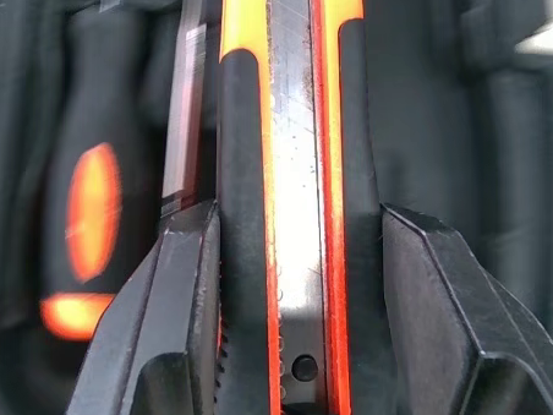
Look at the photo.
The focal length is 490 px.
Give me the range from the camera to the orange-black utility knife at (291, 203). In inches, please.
approx. 3.7 inches
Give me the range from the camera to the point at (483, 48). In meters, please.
approx. 0.131 meters
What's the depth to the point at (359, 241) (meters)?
approx. 0.089 meters
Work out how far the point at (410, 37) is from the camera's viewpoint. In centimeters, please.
approx. 14.8 centimeters
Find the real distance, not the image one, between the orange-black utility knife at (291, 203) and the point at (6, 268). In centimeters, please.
approx. 7.3 centimeters
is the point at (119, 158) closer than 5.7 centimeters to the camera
no
